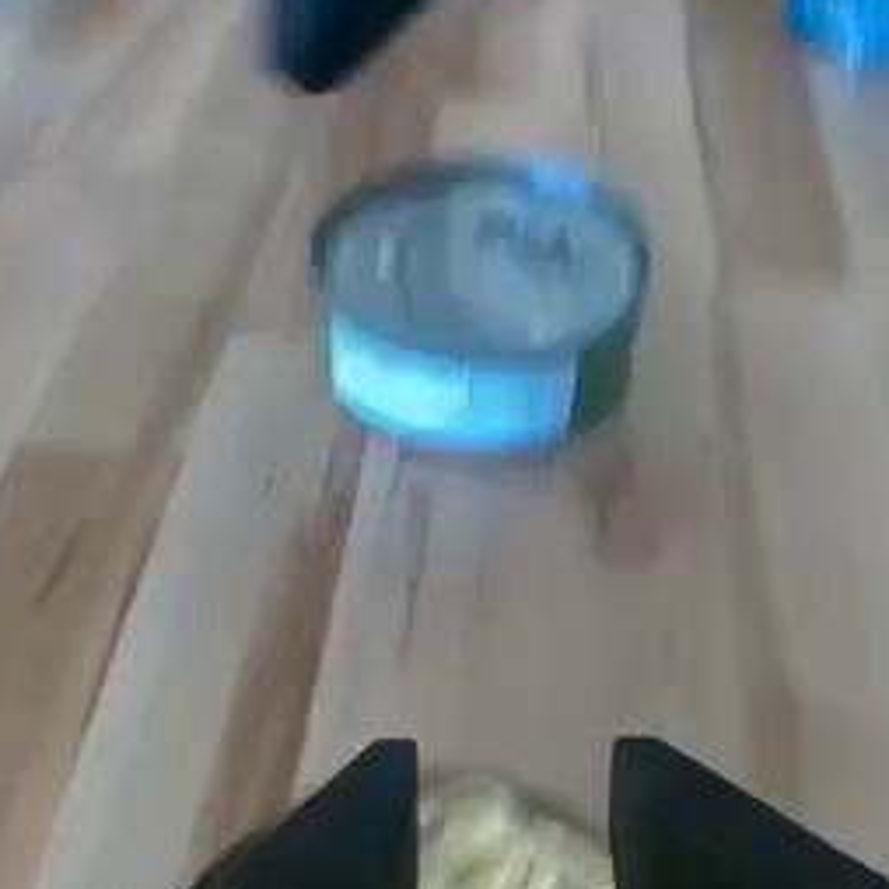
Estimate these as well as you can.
**Set the gripper width for the green-labelled tuna tin located at [481, 257]: how wide is it in centimeters?**
7.3 cm

**Could you estimate how far the green-labelled tuna tin located at [481, 257] is from the camera in centimeters?**
27.5 cm

